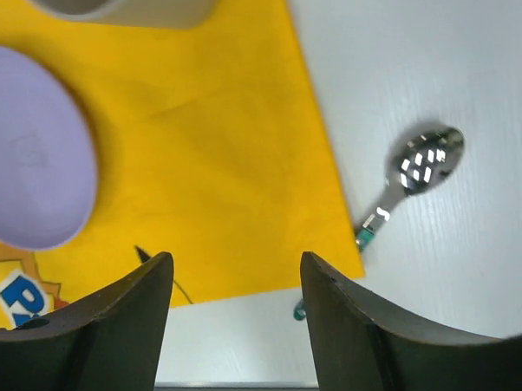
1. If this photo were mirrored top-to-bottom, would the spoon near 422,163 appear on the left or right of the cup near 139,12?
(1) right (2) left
(1)
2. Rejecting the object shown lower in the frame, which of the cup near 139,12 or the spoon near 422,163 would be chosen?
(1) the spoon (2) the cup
(2)
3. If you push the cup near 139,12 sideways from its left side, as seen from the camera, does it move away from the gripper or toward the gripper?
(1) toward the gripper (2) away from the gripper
(1)
